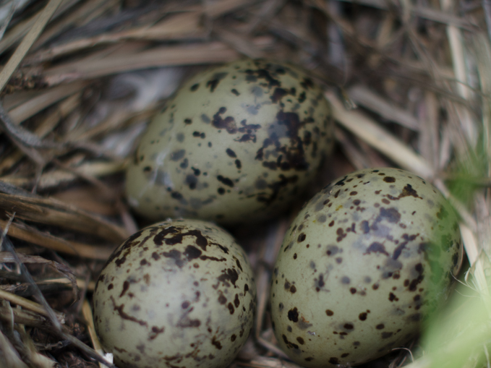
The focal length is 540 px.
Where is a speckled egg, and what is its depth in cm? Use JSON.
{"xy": [231, 145], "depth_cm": 10.8}
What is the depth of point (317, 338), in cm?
9.8
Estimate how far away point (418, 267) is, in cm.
9.3
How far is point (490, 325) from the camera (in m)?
0.092
